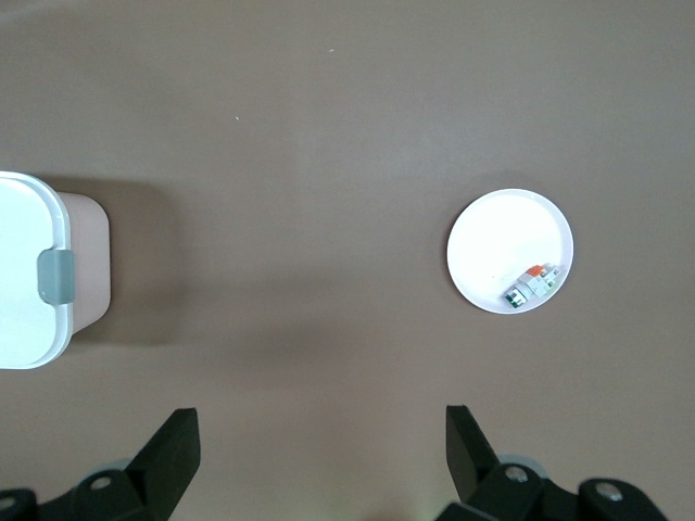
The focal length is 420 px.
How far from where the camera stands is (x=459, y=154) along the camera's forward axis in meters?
0.614

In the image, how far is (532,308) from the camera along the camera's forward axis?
2.104 ft

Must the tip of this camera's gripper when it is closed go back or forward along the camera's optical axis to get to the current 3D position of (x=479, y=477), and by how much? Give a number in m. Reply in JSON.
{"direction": "back", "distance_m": 0.050}

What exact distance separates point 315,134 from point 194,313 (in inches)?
13.06

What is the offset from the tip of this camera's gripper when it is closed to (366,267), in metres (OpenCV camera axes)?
(0.036, -0.051, 0.476)

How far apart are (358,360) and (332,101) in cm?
39.3

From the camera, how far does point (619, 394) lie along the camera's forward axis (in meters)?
0.656

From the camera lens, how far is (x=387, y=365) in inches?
25.94

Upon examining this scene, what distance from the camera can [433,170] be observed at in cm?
61.8

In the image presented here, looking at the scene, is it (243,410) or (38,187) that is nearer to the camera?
(38,187)

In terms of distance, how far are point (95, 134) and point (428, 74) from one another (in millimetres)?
500

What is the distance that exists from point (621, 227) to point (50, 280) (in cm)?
77.5

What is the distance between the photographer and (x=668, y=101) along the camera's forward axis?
59.6 cm

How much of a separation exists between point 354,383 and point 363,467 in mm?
145

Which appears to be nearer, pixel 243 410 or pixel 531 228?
pixel 531 228

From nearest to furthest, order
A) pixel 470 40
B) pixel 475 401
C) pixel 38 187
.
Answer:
1. pixel 38 187
2. pixel 470 40
3. pixel 475 401

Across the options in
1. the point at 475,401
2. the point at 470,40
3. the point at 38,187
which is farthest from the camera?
the point at 475,401

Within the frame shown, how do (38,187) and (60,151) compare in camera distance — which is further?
(60,151)

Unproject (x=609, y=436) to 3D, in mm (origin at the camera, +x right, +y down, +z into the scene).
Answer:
(416, 280, 666)

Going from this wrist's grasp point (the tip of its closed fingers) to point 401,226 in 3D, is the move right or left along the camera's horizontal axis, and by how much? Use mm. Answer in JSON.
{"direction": "right", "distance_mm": 87}

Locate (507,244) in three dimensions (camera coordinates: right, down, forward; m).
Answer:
(0.235, -0.026, 0.625)

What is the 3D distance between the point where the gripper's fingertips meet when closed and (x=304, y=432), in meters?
0.561

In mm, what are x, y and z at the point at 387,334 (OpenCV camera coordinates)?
(58, 113, 653)

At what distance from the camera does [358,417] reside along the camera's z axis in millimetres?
672

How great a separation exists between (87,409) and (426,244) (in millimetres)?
609

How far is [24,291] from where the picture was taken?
0.499 m

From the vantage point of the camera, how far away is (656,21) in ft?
1.910
